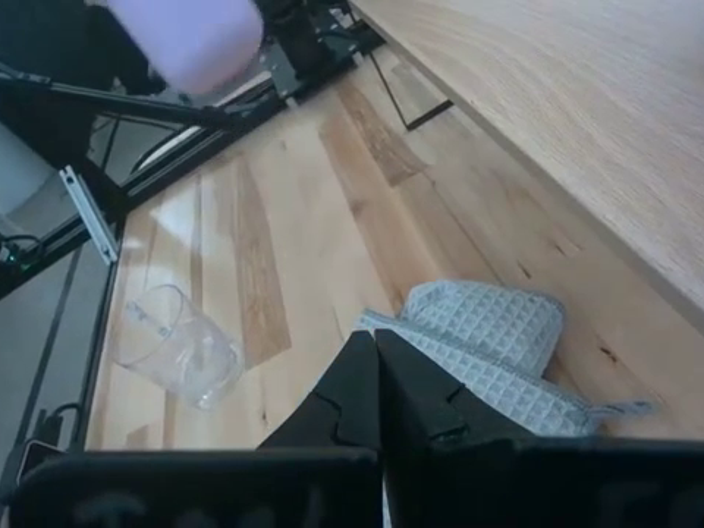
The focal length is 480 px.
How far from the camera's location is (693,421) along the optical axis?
0.238 meters

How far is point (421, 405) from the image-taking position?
7.0cm

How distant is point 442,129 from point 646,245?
0.355 metres

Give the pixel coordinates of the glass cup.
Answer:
[185, 348]

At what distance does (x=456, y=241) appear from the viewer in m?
0.377

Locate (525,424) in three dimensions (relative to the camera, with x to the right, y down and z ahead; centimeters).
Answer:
(8.7, 8.1, 24.5)

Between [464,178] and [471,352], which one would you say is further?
[464,178]

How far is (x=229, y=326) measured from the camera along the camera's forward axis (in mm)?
438

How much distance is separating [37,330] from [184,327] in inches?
103.27

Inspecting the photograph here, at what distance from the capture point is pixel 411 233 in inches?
15.94

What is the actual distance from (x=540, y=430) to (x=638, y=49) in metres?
0.174

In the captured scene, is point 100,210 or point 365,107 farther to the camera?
point 100,210

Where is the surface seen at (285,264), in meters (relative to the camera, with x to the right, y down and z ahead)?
(-0.066, 0.001, 0.458)

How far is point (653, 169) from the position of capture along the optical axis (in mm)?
157

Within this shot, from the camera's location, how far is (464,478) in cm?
5.3

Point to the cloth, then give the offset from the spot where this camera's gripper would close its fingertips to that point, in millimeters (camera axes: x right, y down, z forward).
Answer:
[480, 345], offset (69, 27, 167)

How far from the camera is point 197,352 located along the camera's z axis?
36.8 centimetres

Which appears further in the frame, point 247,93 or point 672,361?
point 247,93

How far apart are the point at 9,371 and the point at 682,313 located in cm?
290.5
